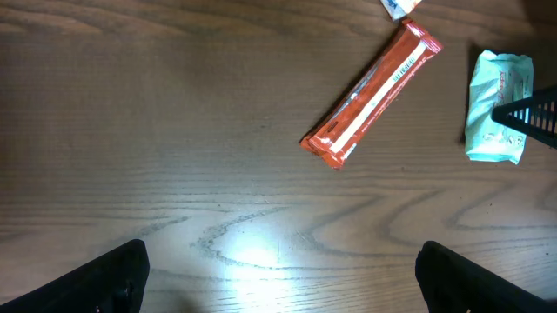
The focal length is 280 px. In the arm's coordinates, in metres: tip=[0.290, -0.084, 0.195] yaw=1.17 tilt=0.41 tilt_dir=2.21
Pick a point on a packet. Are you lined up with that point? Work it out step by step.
Packet: at (501, 83)
Spot straight below the gripper: (236, 168)
Gap right in the image: about 0.311 m
Gap up in the image: about 0.097 m
Image right, in the arm's axes = (cos(yaw), sin(yaw)) = (cos(1.17), sin(1.17)) = (0.390, 0.921)
Image up, in the arm's axes = (-sin(yaw), cos(yaw)) = (-0.921, 0.390)
Move = gap right * image right + gap up * image up = 0.311 * (0.390, 0.921) + 0.097 * (-0.921, 0.390) = (0.032, 0.324) m
Goal = tip + move = (0.290, -0.084) + (0.032, 0.324) = (0.322, 0.240) m
Length of the move = sqrt(0.032^2 + 0.324^2) = 0.326 m
Lined up (within 0.02 m)? 0.326 >= 0.02, so no
